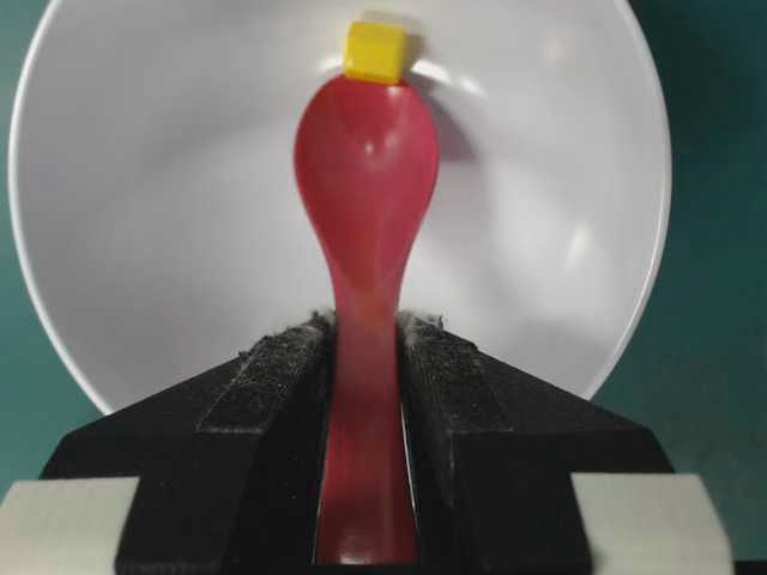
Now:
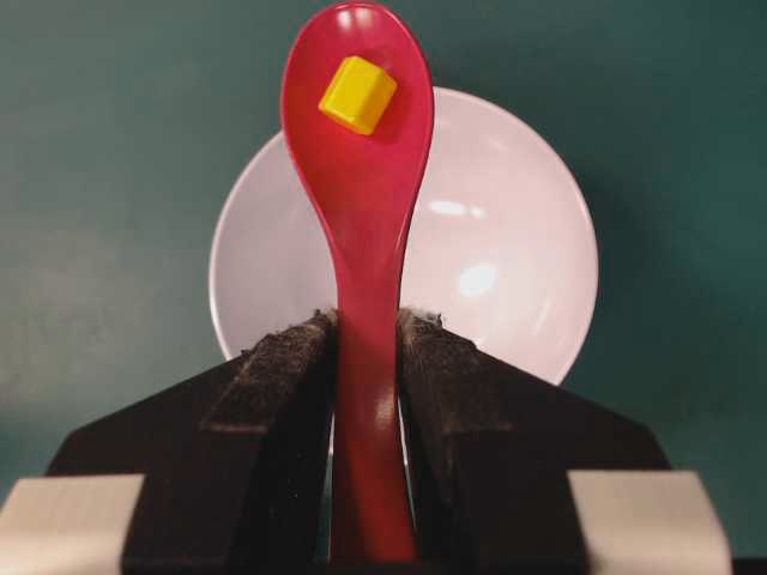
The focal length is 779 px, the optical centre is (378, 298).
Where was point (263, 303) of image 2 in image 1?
[120, 221]
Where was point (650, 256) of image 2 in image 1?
[737, 130]
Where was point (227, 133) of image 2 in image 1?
out of view
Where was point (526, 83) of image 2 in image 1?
out of view
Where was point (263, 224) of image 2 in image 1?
[106, 91]
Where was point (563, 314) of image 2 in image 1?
[598, 267]
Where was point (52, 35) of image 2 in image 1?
out of view
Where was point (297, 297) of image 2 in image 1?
[182, 198]
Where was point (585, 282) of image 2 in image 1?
[642, 230]
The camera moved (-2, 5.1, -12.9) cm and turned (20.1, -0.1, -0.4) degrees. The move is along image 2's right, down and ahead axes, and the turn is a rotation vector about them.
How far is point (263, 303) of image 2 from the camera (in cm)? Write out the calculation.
Match in image 1: (120, 221)
Lens distortion: small
Without the rotation = (120, 221) rotated by (-20.1, 0.1, 0.4) degrees = (114, 497)
Shift in y = 497 − 303 = 194 px
Pixels from centre = 497 − 298 = 199 px
Depth = (focal length × move down − pixels from centre × move ahead) / shift = (779 × 5.1 − 199 × (-12.9)) / 194 = (3972.9 − (-2567.1)) / 194 = 6540 / 194 = 33.7 cm
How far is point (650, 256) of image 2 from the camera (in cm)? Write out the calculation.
Match in image 1: (737, 130)
Lens distortion: small
Without the rotation = (737, 130) rotated by (-20.1, 0.1, 0.4) degrees = (734, 409)
Shift in y = 409 − 256 = 153 px
Pixels from centre = 409 − 298 = 111 px
Depth = (focal length × move down − pixels from centre × move ahead) / shift = (779 × 5.1 − 111 × (-12.9)) / 153 = (3972.9 − (-1431.9)) / 153 = 5404.8 / 153 = 35.3 cm
